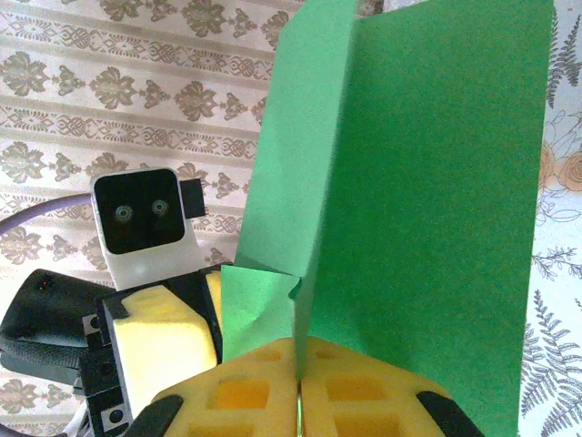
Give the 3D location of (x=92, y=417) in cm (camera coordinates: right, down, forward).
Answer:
(-9.3, 9.2, 16.3)

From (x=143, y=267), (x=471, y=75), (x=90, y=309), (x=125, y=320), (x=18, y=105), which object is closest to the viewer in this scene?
(x=471, y=75)

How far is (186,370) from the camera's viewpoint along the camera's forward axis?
11.8 centimetres

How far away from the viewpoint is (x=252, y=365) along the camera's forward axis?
74 mm

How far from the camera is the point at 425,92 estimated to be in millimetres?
95

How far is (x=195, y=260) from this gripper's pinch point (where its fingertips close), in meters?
0.127

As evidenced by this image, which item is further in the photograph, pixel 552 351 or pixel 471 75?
pixel 552 351

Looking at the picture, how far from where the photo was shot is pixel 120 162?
61.7cm

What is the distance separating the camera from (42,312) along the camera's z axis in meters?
0.220

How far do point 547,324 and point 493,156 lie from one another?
222 mm

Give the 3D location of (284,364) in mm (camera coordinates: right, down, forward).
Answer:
(-2, 30, 74)

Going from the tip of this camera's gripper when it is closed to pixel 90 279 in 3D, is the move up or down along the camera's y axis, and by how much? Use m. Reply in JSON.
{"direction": "down", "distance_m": 0.068}

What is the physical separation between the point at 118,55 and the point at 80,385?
53.5 cm

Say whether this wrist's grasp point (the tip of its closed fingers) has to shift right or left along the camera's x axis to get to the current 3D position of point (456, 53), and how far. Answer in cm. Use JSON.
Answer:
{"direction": "right", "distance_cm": 4.1}

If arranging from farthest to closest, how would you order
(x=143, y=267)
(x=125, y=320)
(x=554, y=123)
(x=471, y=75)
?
1. (x=554, y=123)
2. (x=143, y=267)
3. (x=125, y=320)
4. (x=471, y=75)

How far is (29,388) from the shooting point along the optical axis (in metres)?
0.574

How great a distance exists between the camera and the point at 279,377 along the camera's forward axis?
0.226 ft

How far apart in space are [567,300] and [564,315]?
1.0 cm

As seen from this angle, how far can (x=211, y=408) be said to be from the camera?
0.197 feet

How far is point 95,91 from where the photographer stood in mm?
592

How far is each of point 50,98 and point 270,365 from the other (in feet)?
2.245

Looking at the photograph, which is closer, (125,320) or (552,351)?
(125,320)

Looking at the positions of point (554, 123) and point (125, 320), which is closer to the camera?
point (125, 320)

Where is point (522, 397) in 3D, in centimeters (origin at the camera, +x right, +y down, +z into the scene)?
(16.8, 13.2, 25.8)

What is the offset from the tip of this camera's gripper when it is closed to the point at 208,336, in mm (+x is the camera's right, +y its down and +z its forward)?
(-29, 4, 25)

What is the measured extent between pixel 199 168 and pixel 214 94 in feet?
0.440
